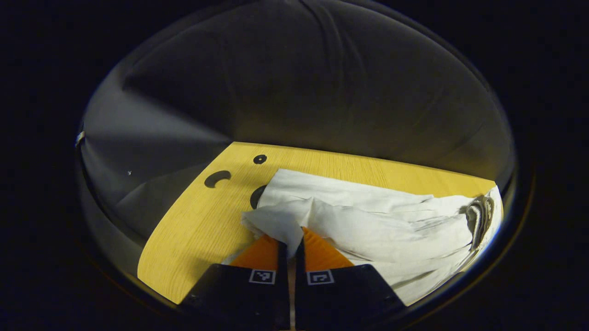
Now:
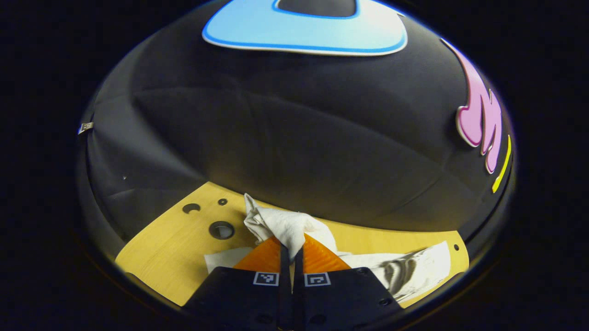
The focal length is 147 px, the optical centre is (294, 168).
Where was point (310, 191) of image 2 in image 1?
[384, 118]
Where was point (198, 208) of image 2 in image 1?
[227, 176]
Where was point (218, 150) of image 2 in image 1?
[245, 79]
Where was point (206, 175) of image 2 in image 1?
[231, 134]
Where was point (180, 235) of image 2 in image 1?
[207, 220]
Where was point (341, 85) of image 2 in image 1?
out of view
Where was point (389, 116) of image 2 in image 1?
out of view
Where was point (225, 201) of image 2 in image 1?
[264, 158]
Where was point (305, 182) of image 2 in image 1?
[380, 102]
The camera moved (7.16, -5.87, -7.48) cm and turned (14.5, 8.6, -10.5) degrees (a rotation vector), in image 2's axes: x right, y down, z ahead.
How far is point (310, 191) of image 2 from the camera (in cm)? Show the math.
Same point in image 1: (384, 118)
Lens distortion: too large to triangulate
Depth ≈ 25.7 cm
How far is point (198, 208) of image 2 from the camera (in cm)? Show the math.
Same point in image 1: (227, 176)
Lens distortion: too large to triangulate
Depth ≈ 25.9 cm
